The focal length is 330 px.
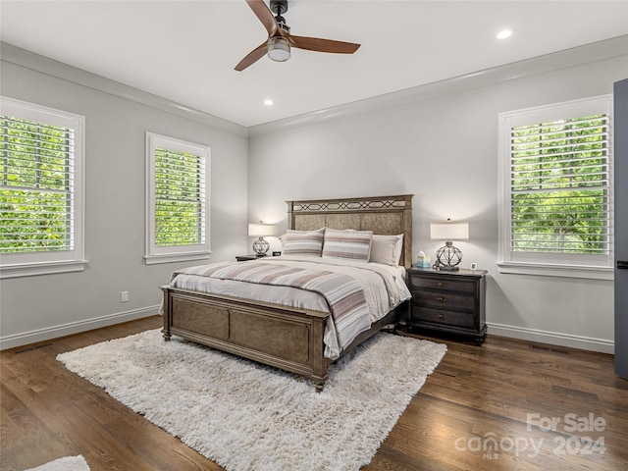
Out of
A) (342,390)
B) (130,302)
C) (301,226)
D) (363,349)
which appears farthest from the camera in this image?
(301,226)

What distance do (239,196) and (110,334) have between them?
2.93 metres

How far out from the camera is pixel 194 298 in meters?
3.16

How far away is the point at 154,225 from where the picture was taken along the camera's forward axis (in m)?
4.47

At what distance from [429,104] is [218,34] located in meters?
2.59

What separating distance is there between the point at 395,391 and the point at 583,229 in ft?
8.31

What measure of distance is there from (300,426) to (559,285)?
3003 mm

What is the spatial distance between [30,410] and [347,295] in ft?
7.52

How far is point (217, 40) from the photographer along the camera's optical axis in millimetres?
3082

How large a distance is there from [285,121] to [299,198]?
1.27 meters

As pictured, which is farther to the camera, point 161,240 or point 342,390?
point 161,240

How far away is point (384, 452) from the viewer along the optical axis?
1.77m

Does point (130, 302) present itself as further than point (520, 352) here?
Yes

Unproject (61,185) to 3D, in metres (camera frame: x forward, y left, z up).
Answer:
(3.58, 2.75, 0.54)

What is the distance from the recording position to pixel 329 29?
2910 mm

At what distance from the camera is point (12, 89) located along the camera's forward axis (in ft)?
10.6

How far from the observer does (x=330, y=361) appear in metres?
2.48

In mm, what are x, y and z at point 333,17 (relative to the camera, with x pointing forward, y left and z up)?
(2730, -159, 1812)

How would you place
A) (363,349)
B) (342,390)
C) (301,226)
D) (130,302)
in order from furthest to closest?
(301,226) → (130,302) → (363,349) → (342,390)

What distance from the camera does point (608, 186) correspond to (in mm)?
3131

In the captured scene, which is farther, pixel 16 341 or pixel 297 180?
pixel 297 180

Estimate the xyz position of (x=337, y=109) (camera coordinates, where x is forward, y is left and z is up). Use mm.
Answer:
(4762, -334, 1825)

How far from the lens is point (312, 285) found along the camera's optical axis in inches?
101
